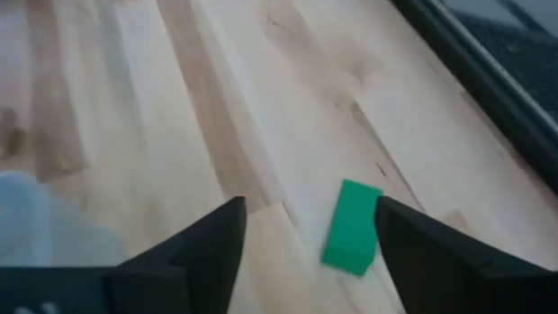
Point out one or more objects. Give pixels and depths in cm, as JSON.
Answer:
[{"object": "small green block", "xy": [352, 225], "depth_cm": 19.2}]

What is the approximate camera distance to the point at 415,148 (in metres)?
0.227

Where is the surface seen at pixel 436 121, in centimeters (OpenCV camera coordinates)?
(13.0, -3.0, 23.7)

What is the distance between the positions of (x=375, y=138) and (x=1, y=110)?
32.6cm

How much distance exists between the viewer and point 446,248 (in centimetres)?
6.5

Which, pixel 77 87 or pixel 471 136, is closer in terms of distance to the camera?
pixel 471 136

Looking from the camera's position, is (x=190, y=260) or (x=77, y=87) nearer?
(x=190, y=260)

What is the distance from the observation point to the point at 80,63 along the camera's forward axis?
282mm

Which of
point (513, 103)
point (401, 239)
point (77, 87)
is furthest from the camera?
point (77, 87)

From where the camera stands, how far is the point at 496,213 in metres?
0.201

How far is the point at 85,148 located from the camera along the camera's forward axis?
0.240 m

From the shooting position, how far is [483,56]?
24.9 centimetres

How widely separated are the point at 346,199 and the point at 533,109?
0.540 feet

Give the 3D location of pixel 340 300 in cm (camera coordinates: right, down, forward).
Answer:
(3.9, 9.1, 18.1)

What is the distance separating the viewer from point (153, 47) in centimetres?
28.7

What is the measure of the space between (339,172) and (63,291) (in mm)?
199

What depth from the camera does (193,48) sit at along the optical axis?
0.934ft

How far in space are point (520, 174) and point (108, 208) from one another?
1.014ft
